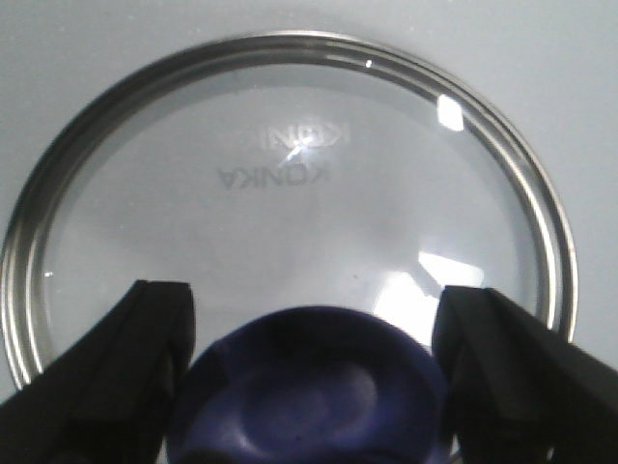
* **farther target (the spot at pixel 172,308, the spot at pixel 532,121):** spot at pixel 532,121
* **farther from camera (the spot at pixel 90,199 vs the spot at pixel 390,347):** spot at pixel 90,199
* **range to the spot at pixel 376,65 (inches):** 5
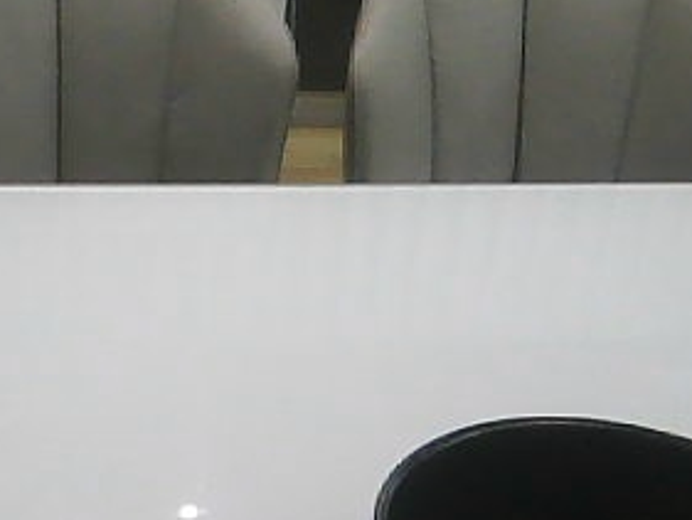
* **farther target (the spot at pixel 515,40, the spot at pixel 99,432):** spot at pixel 515,40
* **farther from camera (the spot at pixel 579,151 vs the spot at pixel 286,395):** spot at pixel 579,151
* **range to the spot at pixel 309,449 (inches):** 23
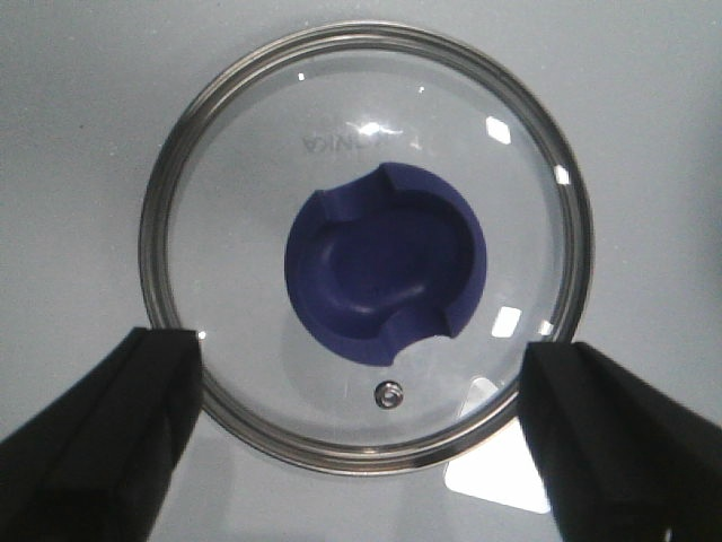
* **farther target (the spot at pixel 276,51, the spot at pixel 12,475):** spot at pixel 276,51
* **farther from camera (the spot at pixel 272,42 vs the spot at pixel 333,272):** spot at pixel 272,42
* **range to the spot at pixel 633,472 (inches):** 3
